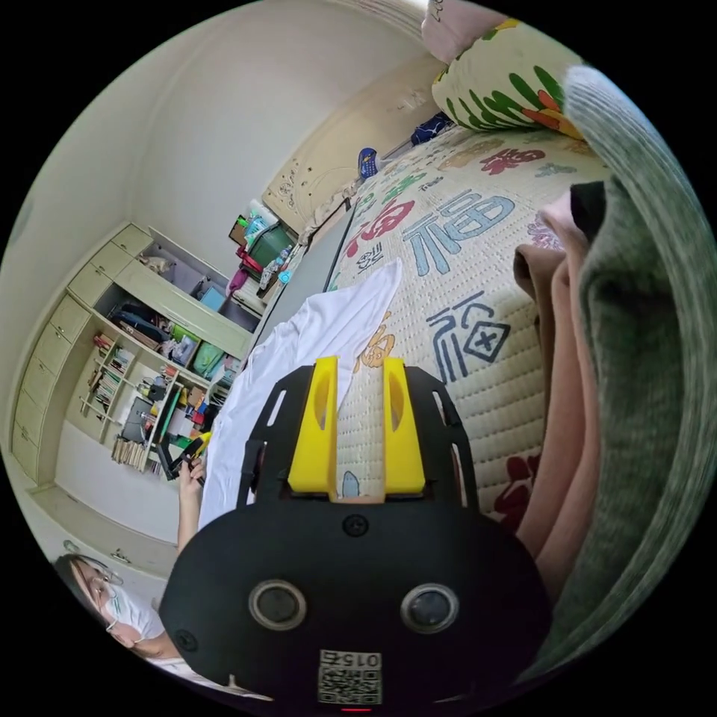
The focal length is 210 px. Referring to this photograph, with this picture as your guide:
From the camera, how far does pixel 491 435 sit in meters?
0.10

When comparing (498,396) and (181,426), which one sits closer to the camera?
(498,396)

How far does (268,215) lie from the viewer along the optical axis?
167.9 cm

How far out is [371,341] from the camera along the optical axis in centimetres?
23.3

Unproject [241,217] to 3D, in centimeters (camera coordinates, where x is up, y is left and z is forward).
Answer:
(154.4, 124.4, 168.3)

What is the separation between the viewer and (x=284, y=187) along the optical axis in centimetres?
147.2

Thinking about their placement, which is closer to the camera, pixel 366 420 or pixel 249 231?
pixel 366 420

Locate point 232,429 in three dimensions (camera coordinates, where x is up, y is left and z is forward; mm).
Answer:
(-156, 307, 439)

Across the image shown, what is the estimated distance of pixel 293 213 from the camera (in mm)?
1672

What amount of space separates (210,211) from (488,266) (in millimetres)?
2834

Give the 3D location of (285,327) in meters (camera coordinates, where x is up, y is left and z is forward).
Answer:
(0.083, 0.166, 0.447)

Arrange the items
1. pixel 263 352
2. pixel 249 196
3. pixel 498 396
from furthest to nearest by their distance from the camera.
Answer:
pixel 249 196 > pixel 263 352 > pixel 498 396

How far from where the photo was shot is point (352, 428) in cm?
19.5

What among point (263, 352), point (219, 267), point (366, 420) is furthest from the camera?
point (219, 267)

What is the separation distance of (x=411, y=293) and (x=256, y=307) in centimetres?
244.3

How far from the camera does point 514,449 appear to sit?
9.2 centimetres

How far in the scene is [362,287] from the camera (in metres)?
0.29

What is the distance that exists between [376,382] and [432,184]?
46.7cm

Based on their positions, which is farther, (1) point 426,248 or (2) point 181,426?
(2) point 181,426

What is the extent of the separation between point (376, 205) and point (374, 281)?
503 millimetres

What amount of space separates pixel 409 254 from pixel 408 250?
12 millimetres

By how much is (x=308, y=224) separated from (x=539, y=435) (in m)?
1.88

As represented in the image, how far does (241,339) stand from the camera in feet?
8.57
